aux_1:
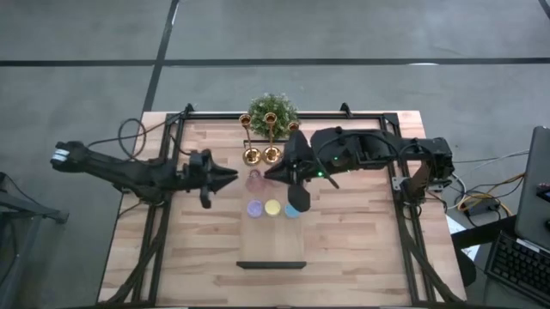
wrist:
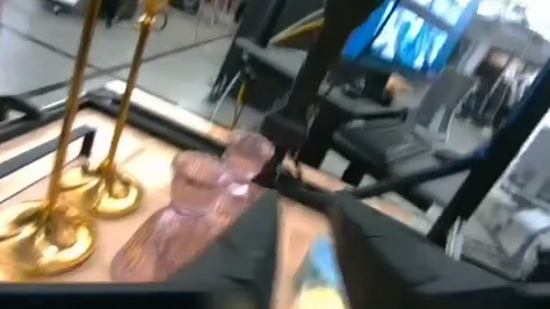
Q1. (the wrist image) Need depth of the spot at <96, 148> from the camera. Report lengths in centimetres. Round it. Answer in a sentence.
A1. I'd estimate 57cm.

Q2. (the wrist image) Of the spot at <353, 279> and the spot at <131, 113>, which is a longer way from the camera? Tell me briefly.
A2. The spot at <131, 113>, by depth.

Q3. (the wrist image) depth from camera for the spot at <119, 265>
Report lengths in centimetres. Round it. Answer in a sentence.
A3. It's about 32cm away.

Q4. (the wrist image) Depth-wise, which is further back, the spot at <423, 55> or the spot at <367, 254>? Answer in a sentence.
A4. The spot at <423, 55> is more distant.

